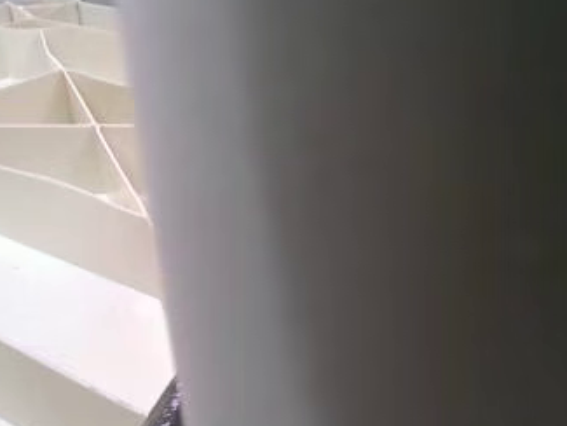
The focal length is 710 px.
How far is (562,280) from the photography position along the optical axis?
0.06 meters

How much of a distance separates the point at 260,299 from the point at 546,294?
0.03 meters

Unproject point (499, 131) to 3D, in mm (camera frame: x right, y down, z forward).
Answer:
(19, -7, 62)

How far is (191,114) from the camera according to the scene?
3.00 inches

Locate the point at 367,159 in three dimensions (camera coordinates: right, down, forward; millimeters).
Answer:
(8, -5, 67)

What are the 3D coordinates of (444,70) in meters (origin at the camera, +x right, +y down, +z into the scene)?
(0.014, -0.013, 0.063)

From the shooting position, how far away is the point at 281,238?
7.3 cm

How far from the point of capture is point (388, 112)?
0.215 ft

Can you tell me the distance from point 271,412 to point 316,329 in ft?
0.04

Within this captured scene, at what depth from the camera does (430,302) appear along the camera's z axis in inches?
2.66

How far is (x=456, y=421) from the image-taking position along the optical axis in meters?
0.07

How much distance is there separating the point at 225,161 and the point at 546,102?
0.03m

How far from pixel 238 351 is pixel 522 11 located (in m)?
0.04

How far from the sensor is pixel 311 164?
2.74 inches

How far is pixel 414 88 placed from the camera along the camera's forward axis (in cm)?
6.4

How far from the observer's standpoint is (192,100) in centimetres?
7.6
